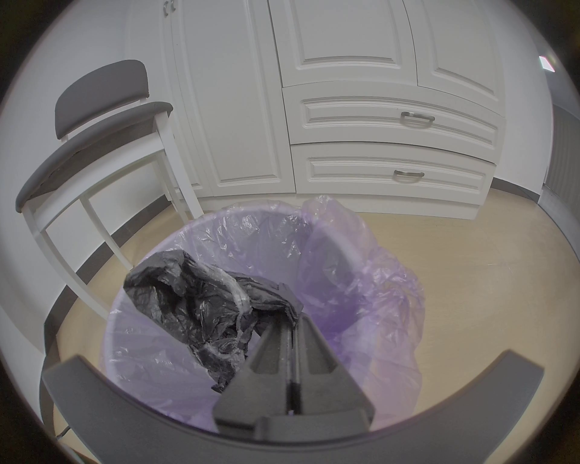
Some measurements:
[request] Guess how far the surface at (401, 185) is from the lens. Report lengths in centimetres.
[reply] Roughly 46.1 centimetres.
[request] i need the depth for the surface at (281, 96)
Report lengths in centimetres.
[reply] 38.4 centimetres, roughly.
[request] Estimate the camera's range to the surface at (292, 166). Report lengths in centimetres.
[reply] Estimated at 52.7 centimetres.
[request] Along the viewing direction, how far away is the surface at (264, 101) in centimetres?
[reply] Around 40.3 centimetres.
[request] Is the surface at (227, 231) less than 11 centimetres out from the lens?
[reply] No.
[request] What is the distance between the camera and the surface at (370, 196) in centimetres?
[reply] Estimated at 52.7 centimetres.
[request] In this image, is the surface at (277, 186) over 140 centimetres away from the camera?
[reply] No.
